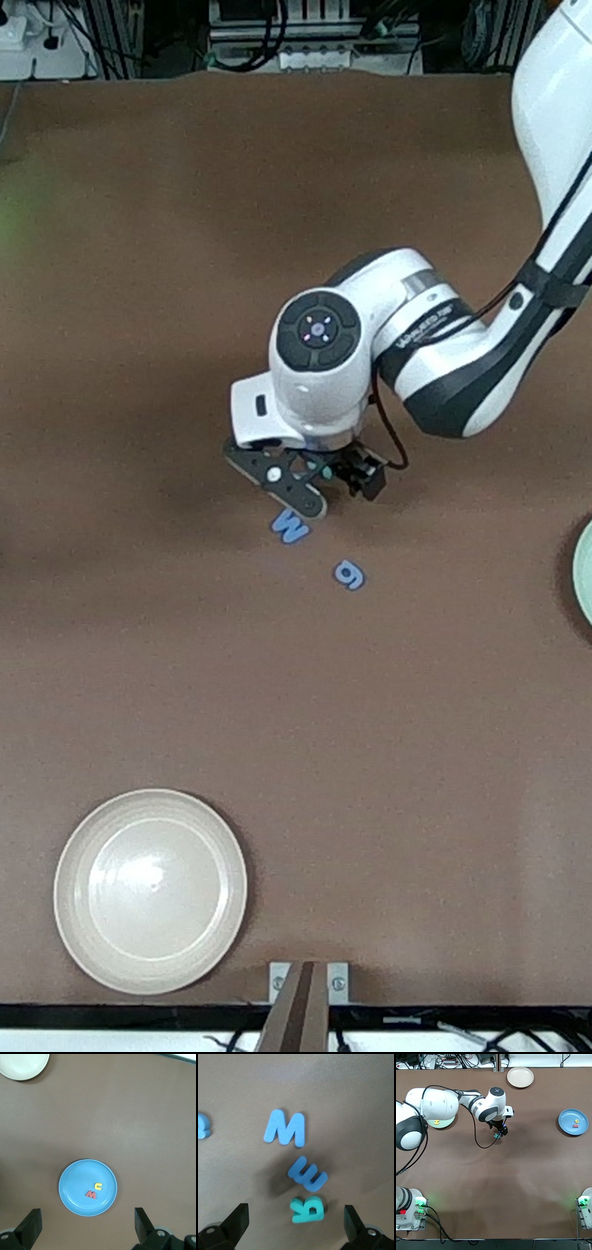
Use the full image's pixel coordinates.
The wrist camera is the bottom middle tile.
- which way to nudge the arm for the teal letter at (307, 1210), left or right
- right
